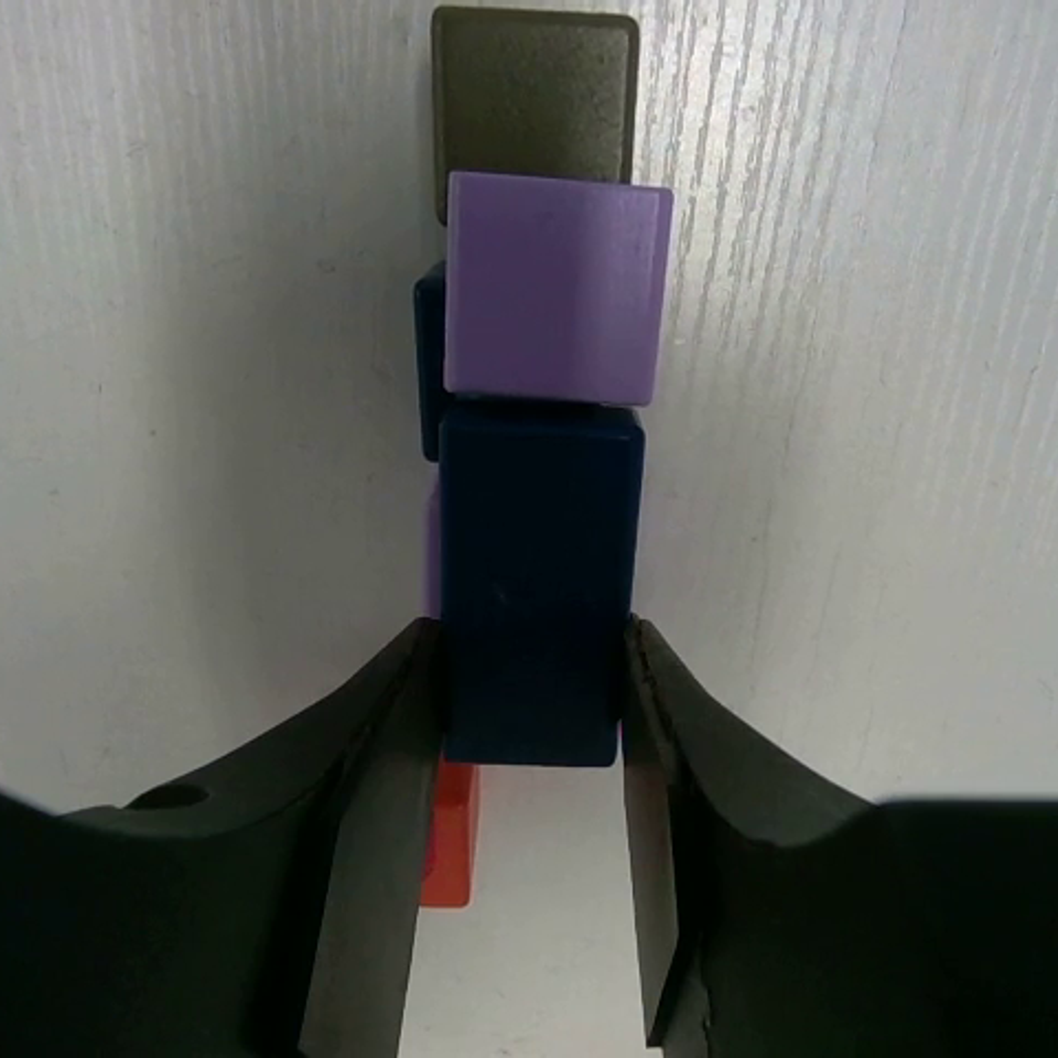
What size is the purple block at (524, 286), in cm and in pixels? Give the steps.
Actual span ≈ 3.0 cm
Endpoints: (447, 281), (663, 297)
Span in the image = √((663 - 447)² + (297 - 281)²) = 217 px
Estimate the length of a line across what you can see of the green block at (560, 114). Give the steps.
Actual span ≈ 2.8 cm
Endpoints: (435, 114), (633, 114)
Span in the image = 633 - 435 = 198 px
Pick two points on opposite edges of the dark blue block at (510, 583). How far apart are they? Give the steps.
Actual span ≈ 2.9 cm
Endpoints: (444, 583), (631, 583)
Span in the image = 631 - 444 = 187 px
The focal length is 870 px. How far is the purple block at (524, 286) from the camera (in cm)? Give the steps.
Depth = focal length × actual span / span in the image = 870 × 3.0 / 217 = 12.0 cm
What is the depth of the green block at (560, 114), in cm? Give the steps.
Depth = focal length × actual span / span in the image = 870 × 2.8 / 198 = 12.3 cm
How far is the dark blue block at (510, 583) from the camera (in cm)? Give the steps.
Depth = focal length × actual span / span in the image = 870 × 2.9 / 187 = 13.5 cm
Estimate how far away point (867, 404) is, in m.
0.17
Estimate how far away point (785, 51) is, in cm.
14.6
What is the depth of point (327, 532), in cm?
17.9
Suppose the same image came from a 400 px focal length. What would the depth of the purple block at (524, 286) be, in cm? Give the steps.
Depth = focal length × actual span / span in the image = 400 × 3.0 / 217 = 5.5 cm
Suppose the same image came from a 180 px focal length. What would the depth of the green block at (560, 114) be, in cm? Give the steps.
Depth = focal length × actual span / span in the image = 180 × 2.8 / 198 = 2.5 cm
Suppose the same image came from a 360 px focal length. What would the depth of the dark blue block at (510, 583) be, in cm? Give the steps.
Depth = focal length × actual span / span in the image = 360 × 2.9 / 187 = 5.6 cm
